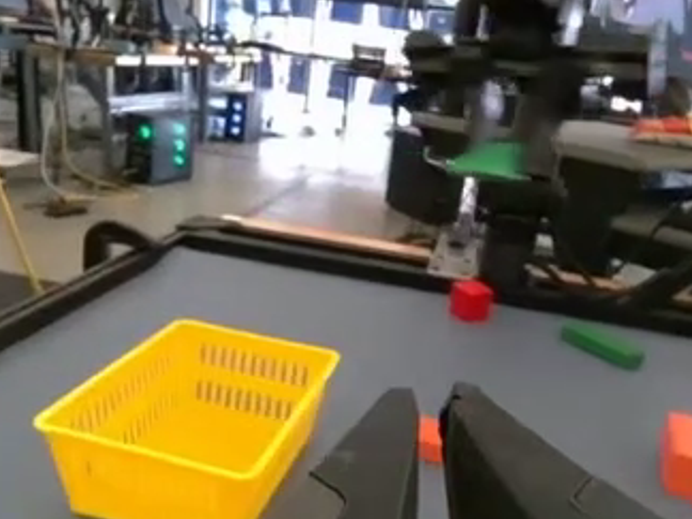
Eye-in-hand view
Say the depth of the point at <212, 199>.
448 centimeters

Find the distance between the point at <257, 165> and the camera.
545 centimeters

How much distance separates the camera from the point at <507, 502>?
7 centimeters

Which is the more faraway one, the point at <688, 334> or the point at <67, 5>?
the point at <67, 5>

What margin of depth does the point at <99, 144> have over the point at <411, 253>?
419 centimeters

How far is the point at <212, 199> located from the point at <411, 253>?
377 centimeters

